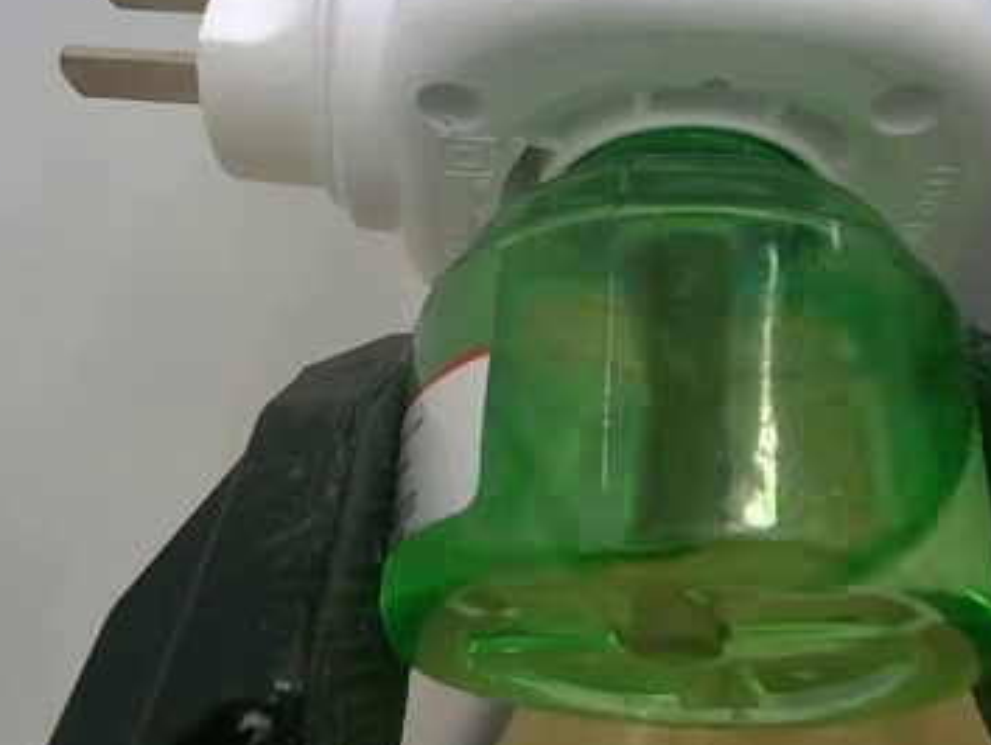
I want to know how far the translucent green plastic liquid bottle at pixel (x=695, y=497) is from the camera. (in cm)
~6.2 cm.
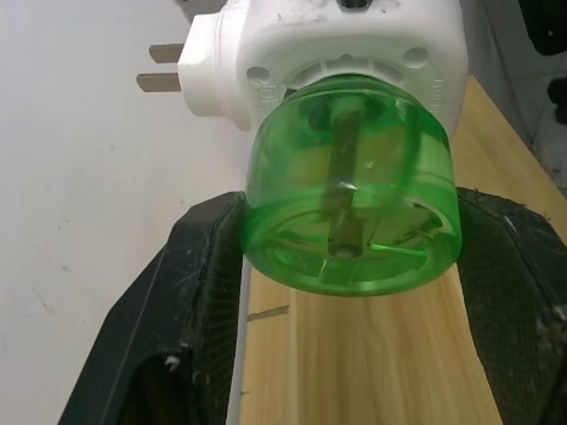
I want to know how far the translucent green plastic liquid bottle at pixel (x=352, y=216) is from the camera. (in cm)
~8.4 cm.
